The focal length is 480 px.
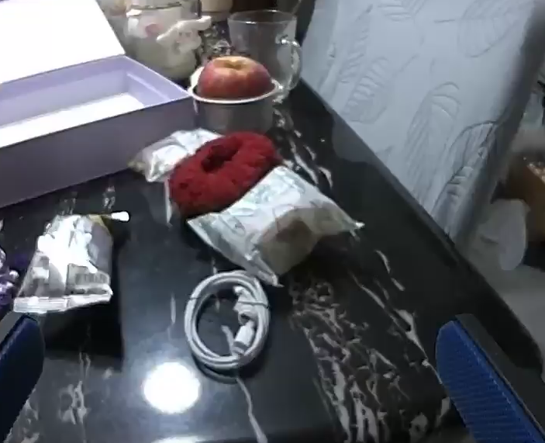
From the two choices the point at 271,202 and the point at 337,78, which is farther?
the point at 337,78

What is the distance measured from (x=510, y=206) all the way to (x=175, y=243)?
1411mm

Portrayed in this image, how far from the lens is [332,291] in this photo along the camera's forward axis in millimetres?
317

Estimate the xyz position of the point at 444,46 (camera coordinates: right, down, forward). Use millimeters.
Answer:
(219, -214, 543)

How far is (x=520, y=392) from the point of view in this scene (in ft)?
0.264

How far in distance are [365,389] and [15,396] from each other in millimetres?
199

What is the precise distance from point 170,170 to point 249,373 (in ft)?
0.691

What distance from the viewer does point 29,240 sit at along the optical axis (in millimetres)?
355

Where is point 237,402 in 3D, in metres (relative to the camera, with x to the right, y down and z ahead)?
(-0.018, 0.097, 0.244)

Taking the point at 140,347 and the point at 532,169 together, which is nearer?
the point at 140,347

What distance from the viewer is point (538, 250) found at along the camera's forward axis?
1480 mm

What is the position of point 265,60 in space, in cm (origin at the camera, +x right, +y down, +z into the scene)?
(-0.7, -19.5, 55.9)

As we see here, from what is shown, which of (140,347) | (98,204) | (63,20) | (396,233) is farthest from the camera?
(63,20)

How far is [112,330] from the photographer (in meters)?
0.284

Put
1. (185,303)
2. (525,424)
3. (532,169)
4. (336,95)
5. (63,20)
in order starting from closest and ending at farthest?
(525,424), (185,303), (63,20), (336,95), (532,169)

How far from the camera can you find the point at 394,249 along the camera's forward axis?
0.353 m

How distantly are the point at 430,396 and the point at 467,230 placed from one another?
12.38 inches

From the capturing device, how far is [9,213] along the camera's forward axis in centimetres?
39.0

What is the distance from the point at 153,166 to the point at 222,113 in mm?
94

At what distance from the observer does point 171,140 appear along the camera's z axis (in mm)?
445

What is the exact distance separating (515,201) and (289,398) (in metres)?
1.472

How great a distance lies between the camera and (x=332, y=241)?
1.189ft
